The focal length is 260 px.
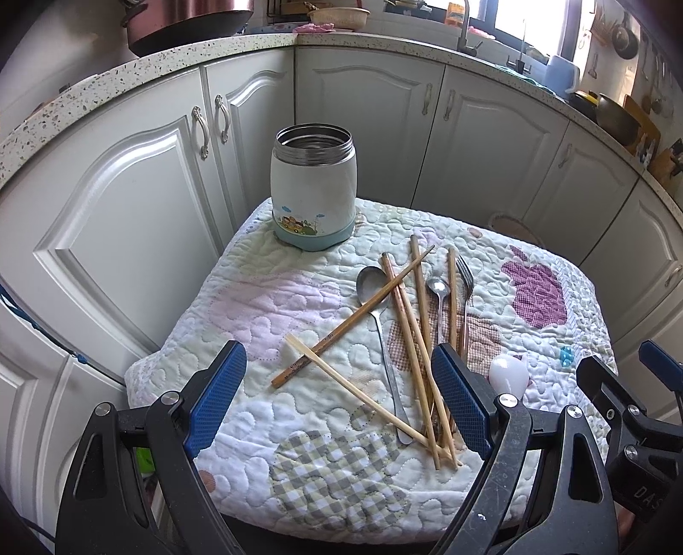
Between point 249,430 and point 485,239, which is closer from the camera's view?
point 249,430

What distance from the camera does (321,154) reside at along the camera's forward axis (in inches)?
9.04

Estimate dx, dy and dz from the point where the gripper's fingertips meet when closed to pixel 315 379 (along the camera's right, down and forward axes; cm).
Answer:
(-2.0, 5.3, 8.9)

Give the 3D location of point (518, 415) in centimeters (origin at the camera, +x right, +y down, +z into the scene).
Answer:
(5.7, 4.3, 6.0)

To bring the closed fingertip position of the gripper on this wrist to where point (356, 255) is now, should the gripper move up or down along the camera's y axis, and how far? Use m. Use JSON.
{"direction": "up", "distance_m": 0.063}

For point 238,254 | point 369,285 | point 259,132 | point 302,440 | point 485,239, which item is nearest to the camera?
point 302,440

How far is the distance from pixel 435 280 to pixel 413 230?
86 millimetres

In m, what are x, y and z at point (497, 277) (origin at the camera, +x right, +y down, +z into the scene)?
(0.213, -0.002, 0.305)

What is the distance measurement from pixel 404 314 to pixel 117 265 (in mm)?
390

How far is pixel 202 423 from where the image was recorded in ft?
0.219

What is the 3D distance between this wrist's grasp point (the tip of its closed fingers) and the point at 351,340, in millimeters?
118

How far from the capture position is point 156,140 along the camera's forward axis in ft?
0.949

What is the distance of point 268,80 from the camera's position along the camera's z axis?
1.734 feet

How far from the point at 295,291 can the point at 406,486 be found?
21.7cm

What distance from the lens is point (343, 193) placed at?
27.2 centimetres

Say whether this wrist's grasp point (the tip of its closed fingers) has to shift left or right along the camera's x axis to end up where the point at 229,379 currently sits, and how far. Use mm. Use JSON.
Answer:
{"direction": "left", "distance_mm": 43}

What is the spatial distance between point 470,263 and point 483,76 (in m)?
0.648

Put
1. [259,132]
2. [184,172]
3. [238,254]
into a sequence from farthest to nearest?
[259,132]
[184,172]
[238,254]

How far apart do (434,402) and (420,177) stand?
832 mm

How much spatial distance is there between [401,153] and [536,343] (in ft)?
2.474

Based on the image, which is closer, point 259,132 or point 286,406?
point 286,406

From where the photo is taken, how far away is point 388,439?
0.187 metres

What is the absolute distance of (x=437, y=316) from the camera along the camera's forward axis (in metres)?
0.265

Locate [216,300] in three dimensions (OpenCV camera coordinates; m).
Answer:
(-0.129, 0.022, 0.259)

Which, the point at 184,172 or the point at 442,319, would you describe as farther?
the point at 184,172

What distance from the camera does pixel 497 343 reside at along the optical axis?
25.0cm

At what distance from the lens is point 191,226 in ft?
1.461
